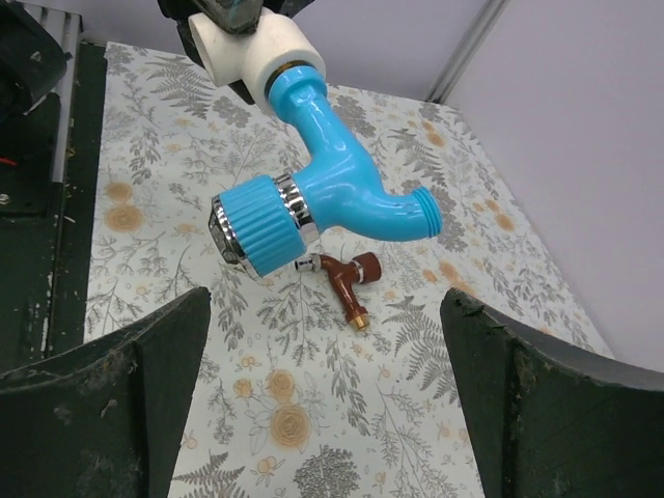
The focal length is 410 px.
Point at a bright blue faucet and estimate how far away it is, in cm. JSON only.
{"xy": [266, 220], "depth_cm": 15.2}
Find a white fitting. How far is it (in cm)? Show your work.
Location: (250, 57)
Opposite edges: (212, 78), (292, 21)
Span in pixels = √((292 − 212)² + (78 − 21)²) = 98 px
Real span ≈ 4.8 cm
Distance = focal length × real span / span in pixels = 410 × 4.8 / 98 = 20.1 cm
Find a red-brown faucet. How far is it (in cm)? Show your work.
Location: (363, 269)
Opposite edges: (334, 291), (373, 253)
Span in pixels = √((373 − 334)² + (291 − 253)²) = 54 px
Real span ≈ 7.0 cm
Distance = focal length × real span / span in pixels = 410 × 7.0 / 54 = 53.1 cm
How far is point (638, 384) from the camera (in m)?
0.06
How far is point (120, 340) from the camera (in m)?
0.10
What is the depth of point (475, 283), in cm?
60.2
